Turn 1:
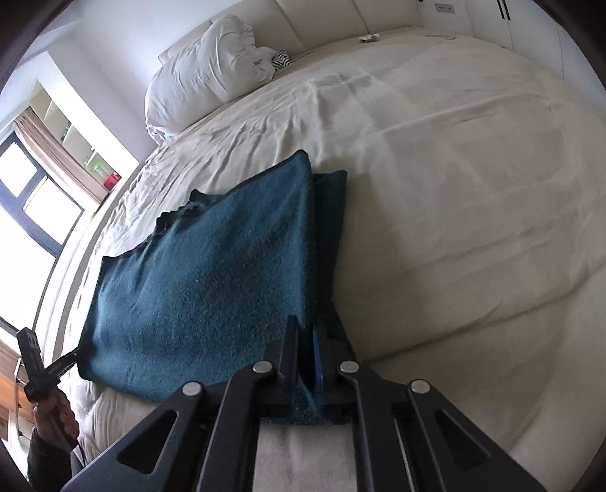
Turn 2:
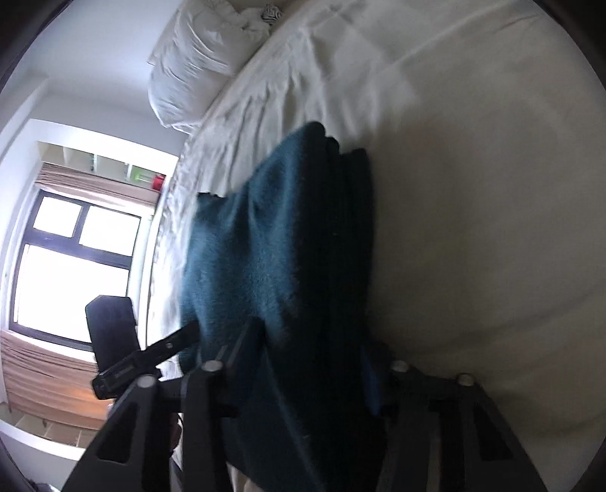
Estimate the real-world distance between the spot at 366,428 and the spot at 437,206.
0.109 m.
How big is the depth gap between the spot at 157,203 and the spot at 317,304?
2.075 m.
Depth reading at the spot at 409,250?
0.101 m.
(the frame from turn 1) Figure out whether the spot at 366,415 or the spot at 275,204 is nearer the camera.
The spot at 366,415.
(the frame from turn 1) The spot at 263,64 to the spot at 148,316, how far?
1.226 m.
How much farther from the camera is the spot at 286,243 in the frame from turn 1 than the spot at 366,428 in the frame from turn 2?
0.095 m.
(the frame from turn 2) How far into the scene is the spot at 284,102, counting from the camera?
0.251 m.
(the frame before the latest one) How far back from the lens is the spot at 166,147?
0.899 m.
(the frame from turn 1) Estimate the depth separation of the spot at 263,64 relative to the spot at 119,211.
0.181 m.
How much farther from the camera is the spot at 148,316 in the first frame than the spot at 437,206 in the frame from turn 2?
0.120 m.
